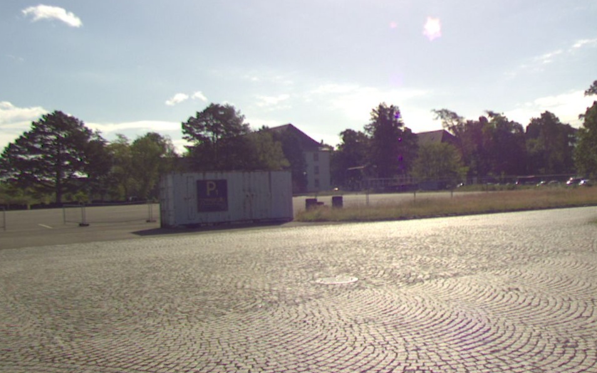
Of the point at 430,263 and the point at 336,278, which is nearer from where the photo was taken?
the point at 336,278

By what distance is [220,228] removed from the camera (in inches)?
1223

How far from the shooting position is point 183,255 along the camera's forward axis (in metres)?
17.5

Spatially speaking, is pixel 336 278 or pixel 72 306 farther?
pixel 336 278

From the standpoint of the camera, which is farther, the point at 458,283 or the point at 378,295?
the point at 458,283

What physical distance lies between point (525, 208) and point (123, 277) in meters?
28.2

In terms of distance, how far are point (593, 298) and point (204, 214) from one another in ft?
80.1

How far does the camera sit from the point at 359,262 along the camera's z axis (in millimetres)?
13251

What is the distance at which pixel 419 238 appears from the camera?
745 inches

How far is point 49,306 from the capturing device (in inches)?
383

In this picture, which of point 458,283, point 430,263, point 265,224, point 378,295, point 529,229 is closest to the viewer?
point 378,295

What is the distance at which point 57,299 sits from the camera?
10.5m

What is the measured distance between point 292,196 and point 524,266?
72.6ft

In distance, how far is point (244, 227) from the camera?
31490 millimetres

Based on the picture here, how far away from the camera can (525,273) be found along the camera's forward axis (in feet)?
32.9

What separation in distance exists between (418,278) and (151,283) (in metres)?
4.77

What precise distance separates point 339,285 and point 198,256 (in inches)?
287

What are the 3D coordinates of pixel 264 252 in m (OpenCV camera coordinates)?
(-0.85, 1.71, 16.76)

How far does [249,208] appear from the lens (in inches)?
1247

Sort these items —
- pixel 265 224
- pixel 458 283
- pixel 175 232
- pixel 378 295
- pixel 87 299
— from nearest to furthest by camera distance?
pixel 378 295
pixel 458 283
pixel 87 299
pixel 175 232
pixel 265 224

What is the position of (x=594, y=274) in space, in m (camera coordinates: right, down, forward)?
(4.80, 1.39, 9.55)

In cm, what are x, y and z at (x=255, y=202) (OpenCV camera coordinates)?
(-200, 79, 3190)

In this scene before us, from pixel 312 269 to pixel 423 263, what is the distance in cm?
222
